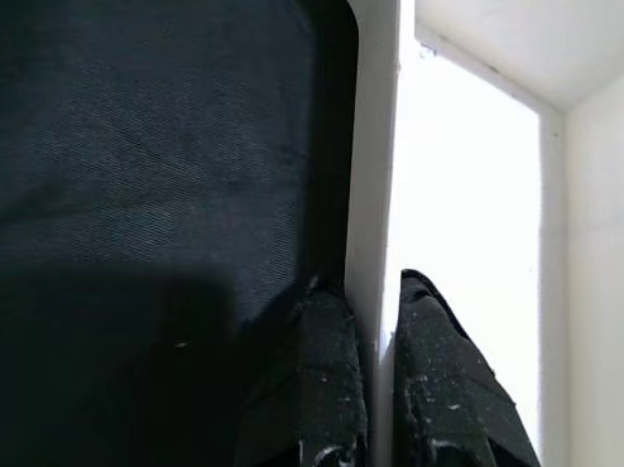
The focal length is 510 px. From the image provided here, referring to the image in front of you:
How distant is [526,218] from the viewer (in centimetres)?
14.3

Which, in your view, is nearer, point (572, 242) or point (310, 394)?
point (310, 394)

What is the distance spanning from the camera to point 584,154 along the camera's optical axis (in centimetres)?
15.1

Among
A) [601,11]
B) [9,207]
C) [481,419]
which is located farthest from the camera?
[601,11]

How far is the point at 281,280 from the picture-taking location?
0.100m

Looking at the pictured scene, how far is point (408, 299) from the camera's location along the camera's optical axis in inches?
3.11

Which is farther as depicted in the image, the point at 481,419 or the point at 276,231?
the point at 276,231

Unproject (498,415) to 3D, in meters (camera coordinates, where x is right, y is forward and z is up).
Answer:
(0.023, 0.063, -0.023)

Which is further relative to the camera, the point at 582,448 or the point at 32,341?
the point at 582,448

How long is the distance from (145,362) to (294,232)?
3.7 cm

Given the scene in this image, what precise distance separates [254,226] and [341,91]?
0.037 meters

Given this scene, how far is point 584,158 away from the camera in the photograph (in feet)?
0.493

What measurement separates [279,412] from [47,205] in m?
0.056

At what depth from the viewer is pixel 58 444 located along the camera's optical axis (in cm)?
8.2

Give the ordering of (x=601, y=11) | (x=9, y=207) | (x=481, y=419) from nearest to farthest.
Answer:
(x=481, y=419)
(x=9, y=207)
(x=601, y=11)

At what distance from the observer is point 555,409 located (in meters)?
0.133

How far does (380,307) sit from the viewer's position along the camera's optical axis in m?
0.075

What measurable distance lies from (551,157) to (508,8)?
4.6cm

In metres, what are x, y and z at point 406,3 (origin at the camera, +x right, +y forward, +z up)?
(0.017, 0.090, 0.041)

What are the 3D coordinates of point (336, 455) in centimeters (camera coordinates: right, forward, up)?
(0.3, 5.7, -2.5)

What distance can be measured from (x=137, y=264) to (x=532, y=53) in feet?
0.391

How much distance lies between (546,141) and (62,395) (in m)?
0.141

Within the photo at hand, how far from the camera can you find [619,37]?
134mm
